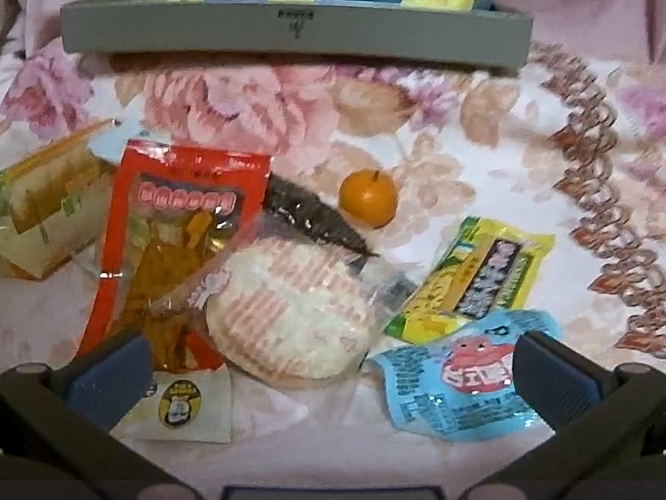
Question: Taking the yellow-green candy bar at column 477, row 280 as the reference point, is the round rice cracker pack at column 290, row 305 to the right or to the left in the picture?
Answer: left

Question: In the wrist camera image, does the grey shallow box at column 293, row 27 need to be moved right or left to be at the yellow-green candy bar at column 477, row 280?
Answer: right

Question: Would the red snack bag at column 172, row 250 need to be nudged right or left to be horizontally centred in the image?
Answer: right

Question: Across the image, toward the yellow bread pack at column 41, row 214, which way does the red snack bag at column 172, row 250 need to go? Left or right?
Answer: left

Question: Is the round rice cracker pack at column 290, row 305 narrow enough to fit between fingers with a 4 cm opening? (Y/N)
Answer: N

Question: The blue jelly pack at column 459, row 376 stays where it is. Does the grey shallow box at column 293, row 27 need to move up or down in the image to get there?
Answer: down

Question: What horizontal direction, left or right, takes the round rice cracker pack at column 290, row 305 to the blue jelly pack at column 459, row 376 in this picture?
Answer: right

